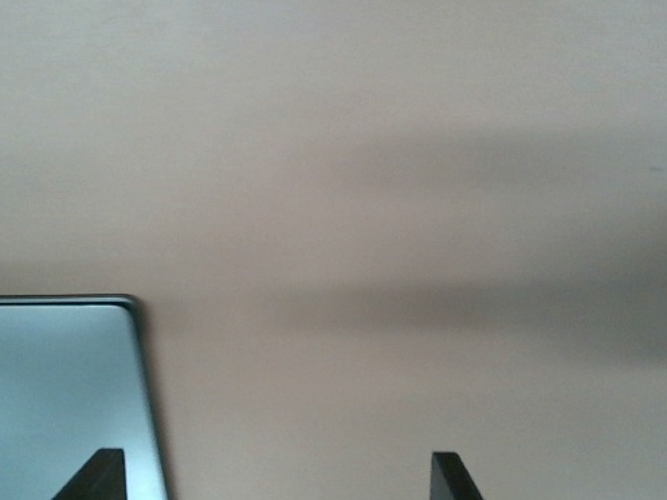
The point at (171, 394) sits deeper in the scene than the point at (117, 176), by 4.8 cm.
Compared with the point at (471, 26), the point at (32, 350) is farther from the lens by 5.3 cm.
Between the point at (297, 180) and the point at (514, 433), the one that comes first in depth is the point at (297, 180).
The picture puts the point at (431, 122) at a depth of 30.8 cm.
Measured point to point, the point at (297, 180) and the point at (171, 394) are 18.1 cm apart.
